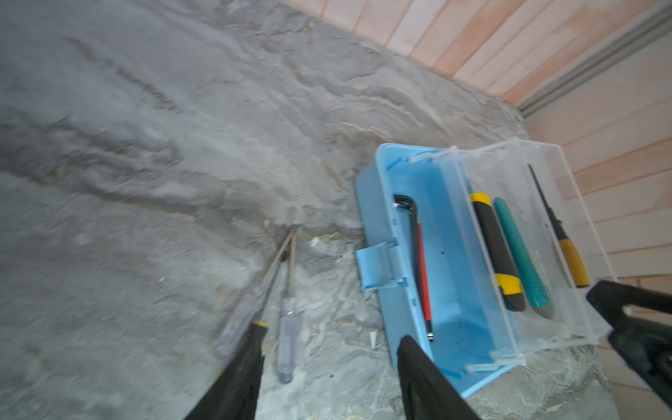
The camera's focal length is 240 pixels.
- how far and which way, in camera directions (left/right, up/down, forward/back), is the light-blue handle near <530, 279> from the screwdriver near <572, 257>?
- left: 33 mm; down: 30 mm; forward: 21 mm
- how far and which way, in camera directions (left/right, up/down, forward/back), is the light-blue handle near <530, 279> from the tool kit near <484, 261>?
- right: 79 mm; down: 26 mm; forward: 27 mm
